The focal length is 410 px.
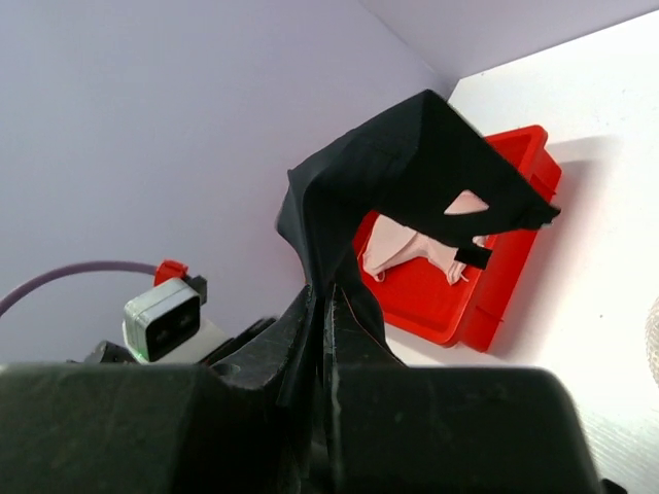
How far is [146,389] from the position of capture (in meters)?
0.033

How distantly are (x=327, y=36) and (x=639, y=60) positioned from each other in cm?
53.3

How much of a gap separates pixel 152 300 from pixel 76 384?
24.1cm

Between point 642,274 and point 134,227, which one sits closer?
point 642,274

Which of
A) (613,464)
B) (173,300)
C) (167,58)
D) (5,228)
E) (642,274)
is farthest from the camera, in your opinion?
(167,58)

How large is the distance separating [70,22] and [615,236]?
32.25 inches

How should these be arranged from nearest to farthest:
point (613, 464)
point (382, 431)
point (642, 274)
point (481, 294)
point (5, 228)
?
point (382, 431) → point (613, 464) → point (642, 274) → point (481, 294) → point (5, 228)

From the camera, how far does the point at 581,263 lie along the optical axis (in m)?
0.439

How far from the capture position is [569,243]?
46.3 cm

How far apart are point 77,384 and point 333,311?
8.3cm

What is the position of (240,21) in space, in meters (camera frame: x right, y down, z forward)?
(-0.179, -0.411, 0.737)

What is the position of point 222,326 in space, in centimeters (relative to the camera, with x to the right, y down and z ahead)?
(-22.5, 16.0, 79.1)

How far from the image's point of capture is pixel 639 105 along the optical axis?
0.474 m

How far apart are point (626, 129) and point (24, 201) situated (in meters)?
0.854

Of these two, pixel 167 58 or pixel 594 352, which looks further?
pixel 167 58

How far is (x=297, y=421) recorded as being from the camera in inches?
2.90

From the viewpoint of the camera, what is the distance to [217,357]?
277 mm

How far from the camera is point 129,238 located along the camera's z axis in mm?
704

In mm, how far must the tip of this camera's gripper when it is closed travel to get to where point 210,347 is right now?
177

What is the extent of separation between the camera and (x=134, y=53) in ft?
2.210

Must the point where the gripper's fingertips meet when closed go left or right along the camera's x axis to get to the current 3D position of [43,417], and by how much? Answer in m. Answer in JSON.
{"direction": "left", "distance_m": 0.018}

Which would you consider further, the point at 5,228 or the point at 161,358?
the point at 5,228

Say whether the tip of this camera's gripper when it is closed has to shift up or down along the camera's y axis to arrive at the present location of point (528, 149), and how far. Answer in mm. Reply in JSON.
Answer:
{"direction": "up", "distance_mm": 131}

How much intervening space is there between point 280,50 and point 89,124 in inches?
14.32

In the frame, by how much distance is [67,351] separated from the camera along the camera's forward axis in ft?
2.253

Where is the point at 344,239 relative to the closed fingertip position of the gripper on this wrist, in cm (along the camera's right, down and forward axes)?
(0.8, -2.0, 0.0)

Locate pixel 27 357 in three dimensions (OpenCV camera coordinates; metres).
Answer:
(-0.516, 0.187, 0.665)
